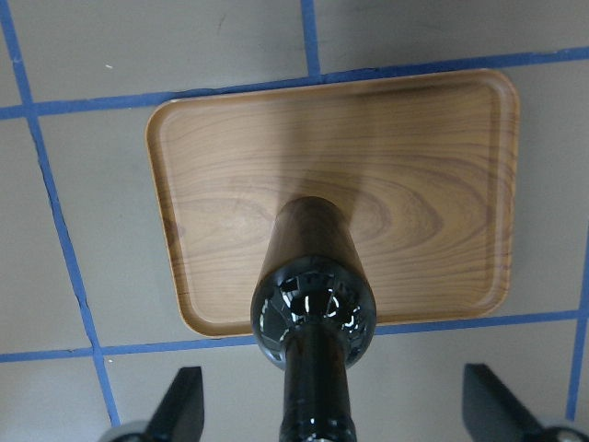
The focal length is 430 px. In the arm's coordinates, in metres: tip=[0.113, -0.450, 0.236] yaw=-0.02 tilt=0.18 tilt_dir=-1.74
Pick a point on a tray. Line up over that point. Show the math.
Tray: pixel (411, 154)
Where the gripper would land: (324, 299)
Offset right in the picture: about 0.081 m
Offset up in the picture: about 0.053 m
Picture right, in the arm's axes = (cos(yaw), sin(yaw)) = (cos(-0.02), sin(-0.02)) = (1.000, -0.020)
Picture up, in the arm's axes = (-sin(yaw), cos(yaw)) = (0.020, 1.000)
Move = offset right * picture right + offset up * picture up = 0.081 * (1.000, -0.020) + 0.053 * (0.020, 1.000) = (0.082, 0.051) m
Target = tip + move = (0.113, -0.450) + (0.082, 0.051) = (0.195, -0.399) m
Length of the move = sqrt(0.082^2 + 0.051^2) = 0.097 m
Lined up before moving (within 0.02 m)? 0.097 >= 0.02, so no
